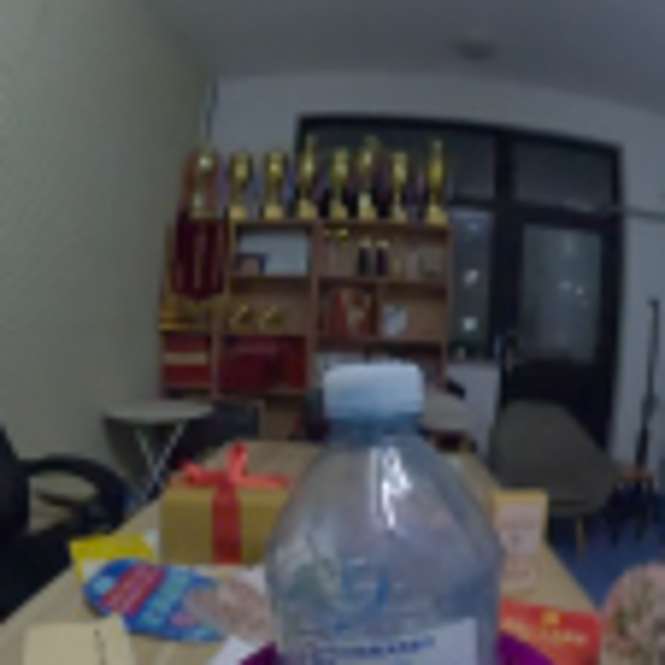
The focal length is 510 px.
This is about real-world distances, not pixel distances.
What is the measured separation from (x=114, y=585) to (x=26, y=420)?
170.9cm

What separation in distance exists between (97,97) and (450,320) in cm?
260.3

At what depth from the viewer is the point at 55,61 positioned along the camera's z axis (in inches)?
69.48

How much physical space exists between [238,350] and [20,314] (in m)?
1.53

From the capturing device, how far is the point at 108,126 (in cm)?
234.6

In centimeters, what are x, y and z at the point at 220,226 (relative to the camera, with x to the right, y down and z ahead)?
(-73.1, -70.7, 326.3)

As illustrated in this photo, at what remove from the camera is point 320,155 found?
3.44m

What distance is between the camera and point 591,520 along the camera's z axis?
9.798ft

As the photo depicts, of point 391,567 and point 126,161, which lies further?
point 126,161

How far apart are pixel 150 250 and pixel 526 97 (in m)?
2.81

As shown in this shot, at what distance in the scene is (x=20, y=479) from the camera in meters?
1.43

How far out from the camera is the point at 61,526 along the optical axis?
1.53 metres

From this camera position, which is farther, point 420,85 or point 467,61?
point 420,85

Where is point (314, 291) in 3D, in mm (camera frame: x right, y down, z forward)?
(-111, -257, 3143)

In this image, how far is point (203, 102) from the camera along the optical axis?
3451 mm

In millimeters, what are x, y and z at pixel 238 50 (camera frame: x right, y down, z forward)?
(-689, -1981, 3105)

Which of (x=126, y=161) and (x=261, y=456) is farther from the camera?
(x=126, y=161)

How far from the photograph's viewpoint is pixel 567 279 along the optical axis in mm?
3351

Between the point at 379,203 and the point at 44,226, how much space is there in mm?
2019

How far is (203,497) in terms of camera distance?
2.346 ft

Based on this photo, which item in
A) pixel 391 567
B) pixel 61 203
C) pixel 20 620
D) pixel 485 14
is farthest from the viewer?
pixel 485 14

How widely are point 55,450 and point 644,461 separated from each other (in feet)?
12.38

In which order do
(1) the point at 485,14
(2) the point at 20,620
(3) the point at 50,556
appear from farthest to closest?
1. (1) the point at 485,14
2. (3) the point at 50,556
3. (2) the point at 20,620
